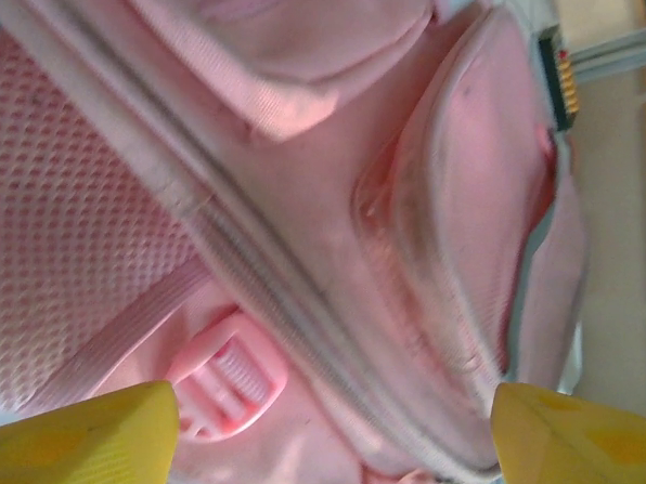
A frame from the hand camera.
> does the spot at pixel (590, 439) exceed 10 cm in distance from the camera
No
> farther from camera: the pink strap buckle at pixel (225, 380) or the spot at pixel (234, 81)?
The pink strap buckle at pixel (225, 380)
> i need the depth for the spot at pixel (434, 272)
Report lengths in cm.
12.5 cm
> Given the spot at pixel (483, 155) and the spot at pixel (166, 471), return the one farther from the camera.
The spot at pixel (483, 155)
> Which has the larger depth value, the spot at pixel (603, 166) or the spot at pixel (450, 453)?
The spot at pixel (603, 166)
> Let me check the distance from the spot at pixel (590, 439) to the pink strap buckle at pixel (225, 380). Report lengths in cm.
10.0 cm
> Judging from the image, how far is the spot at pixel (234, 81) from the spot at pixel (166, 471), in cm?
8.8 cm
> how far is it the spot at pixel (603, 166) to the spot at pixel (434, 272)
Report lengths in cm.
76.6 cm
